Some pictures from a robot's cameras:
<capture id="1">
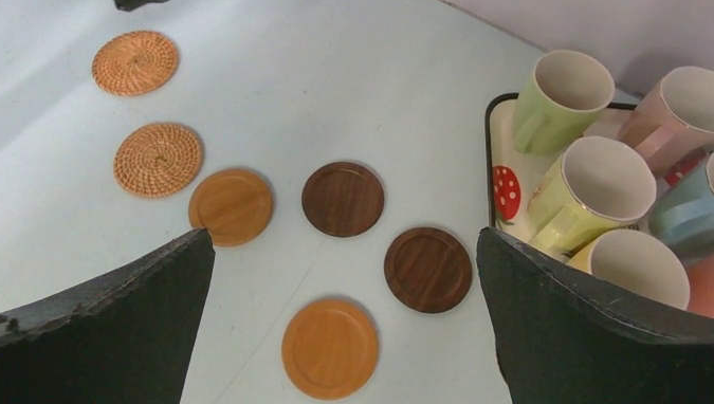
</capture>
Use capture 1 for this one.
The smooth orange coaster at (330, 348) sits 43.1 centimetres from the camera.
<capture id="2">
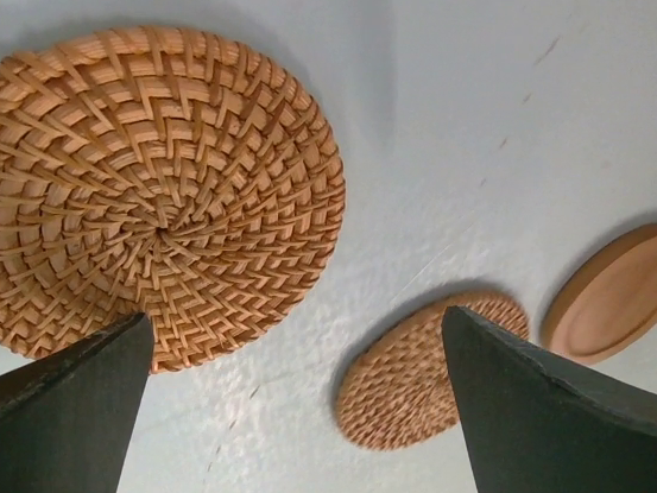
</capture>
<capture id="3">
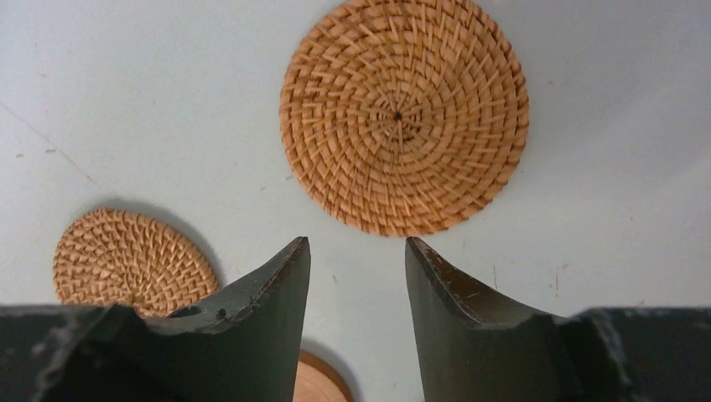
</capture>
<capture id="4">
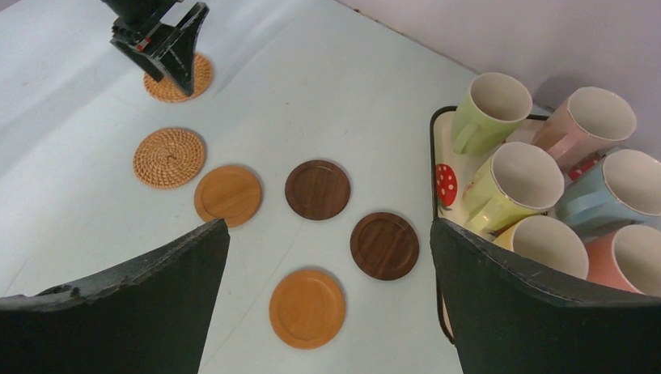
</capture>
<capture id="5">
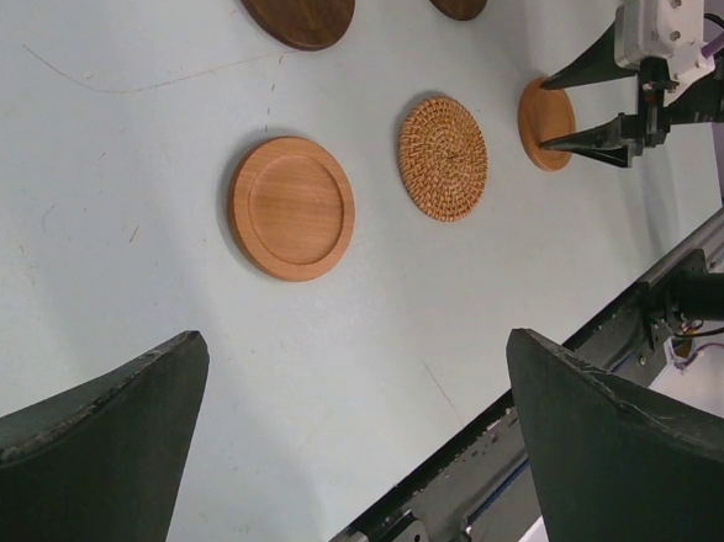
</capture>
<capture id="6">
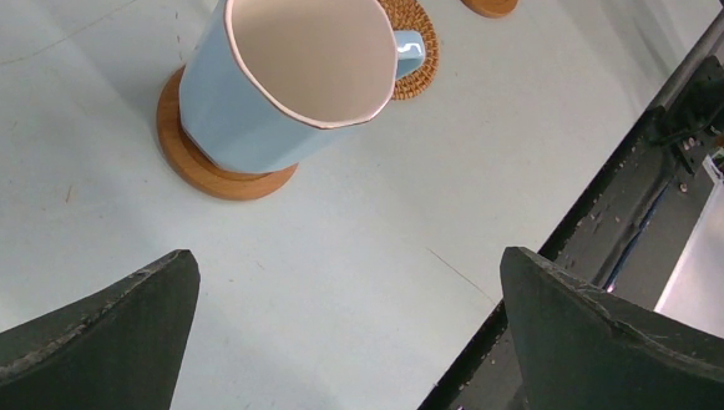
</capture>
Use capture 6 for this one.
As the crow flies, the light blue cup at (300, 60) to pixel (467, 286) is 21.6 centimetres.
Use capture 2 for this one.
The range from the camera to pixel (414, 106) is 15.2 centimetres.
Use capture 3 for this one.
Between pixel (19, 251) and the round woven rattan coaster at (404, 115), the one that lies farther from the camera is pixel (19, 251).
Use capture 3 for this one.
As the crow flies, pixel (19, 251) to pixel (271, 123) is 17.3 centimetres.
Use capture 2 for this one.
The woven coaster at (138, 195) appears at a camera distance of 12.6 centimetres.
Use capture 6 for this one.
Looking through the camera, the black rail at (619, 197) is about 52.2 centimetres away.
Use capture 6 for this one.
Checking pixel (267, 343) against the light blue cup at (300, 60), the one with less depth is the light blue cup at (300, 60).
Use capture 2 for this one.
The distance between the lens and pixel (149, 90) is 11.2 centimetres.
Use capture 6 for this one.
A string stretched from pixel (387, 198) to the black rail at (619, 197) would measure 27.4 centimetres.
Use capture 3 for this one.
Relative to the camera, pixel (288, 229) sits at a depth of 18.2 centimetres.
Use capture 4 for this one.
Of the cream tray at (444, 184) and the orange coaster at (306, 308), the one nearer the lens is the orange coaster.
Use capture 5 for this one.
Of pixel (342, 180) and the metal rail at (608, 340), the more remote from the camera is the metal rail at (608, 340).
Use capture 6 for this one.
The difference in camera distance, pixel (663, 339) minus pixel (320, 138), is -14.9 centimetres.
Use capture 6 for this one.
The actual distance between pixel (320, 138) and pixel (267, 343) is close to 13.6 centimetres.
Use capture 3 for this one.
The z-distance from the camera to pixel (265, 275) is 9.9 centimetres.
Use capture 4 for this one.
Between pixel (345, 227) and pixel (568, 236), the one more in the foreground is pixel (568, 236).
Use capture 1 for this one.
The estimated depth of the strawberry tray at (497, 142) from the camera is 54.0 centimetres.
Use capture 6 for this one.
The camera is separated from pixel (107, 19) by 29.6 centimetres.
